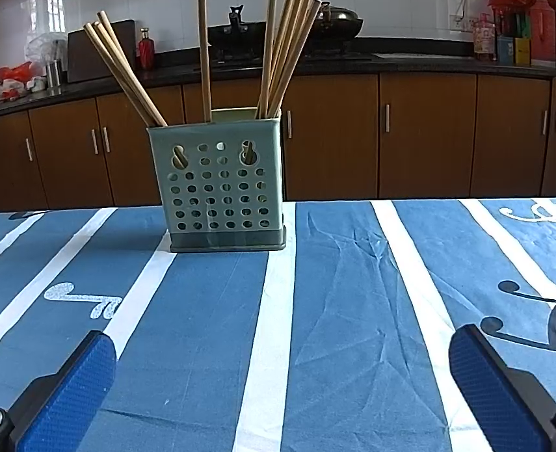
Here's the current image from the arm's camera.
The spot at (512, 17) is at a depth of 159cm.
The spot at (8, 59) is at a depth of 192cm.
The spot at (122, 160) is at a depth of 157cm.
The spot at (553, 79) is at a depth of 132cm.
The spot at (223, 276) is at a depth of 39cm.
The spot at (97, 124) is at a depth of 151cm.
